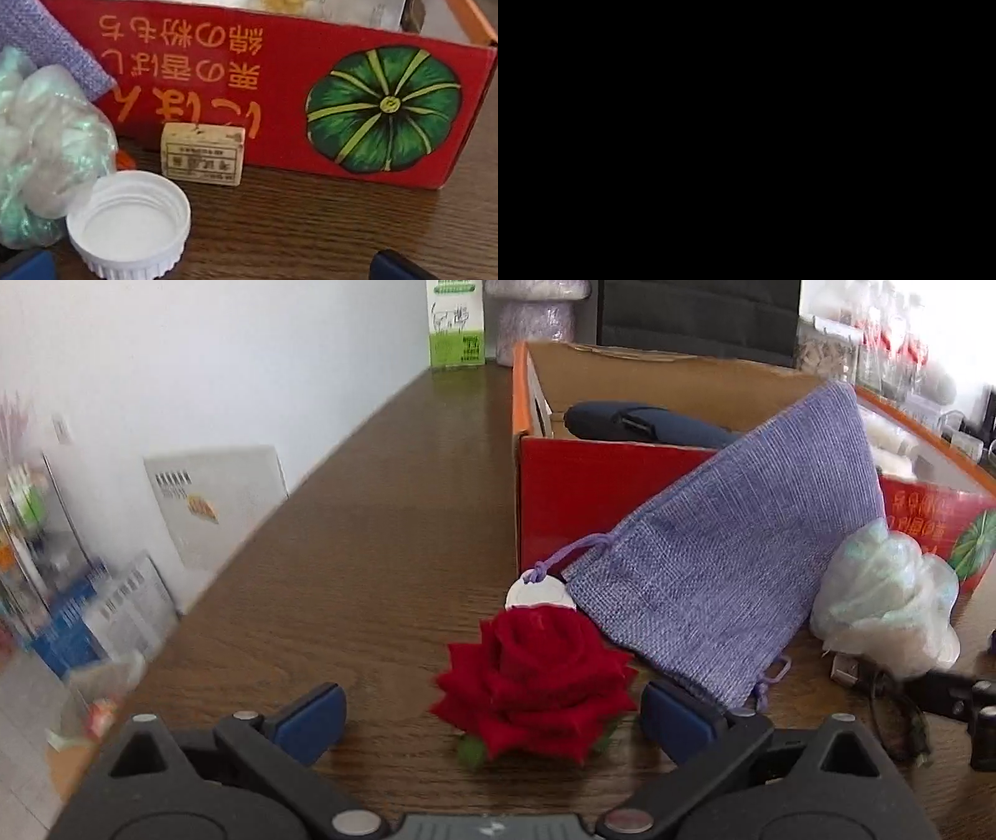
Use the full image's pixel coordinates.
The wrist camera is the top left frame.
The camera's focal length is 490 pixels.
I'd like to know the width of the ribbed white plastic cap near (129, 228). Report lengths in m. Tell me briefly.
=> I'd estimate 0.040 metres.
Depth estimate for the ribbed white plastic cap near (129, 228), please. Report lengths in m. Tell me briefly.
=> Looks like 0.154 metres.
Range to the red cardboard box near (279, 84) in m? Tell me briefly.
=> Close to 0.176 metres.
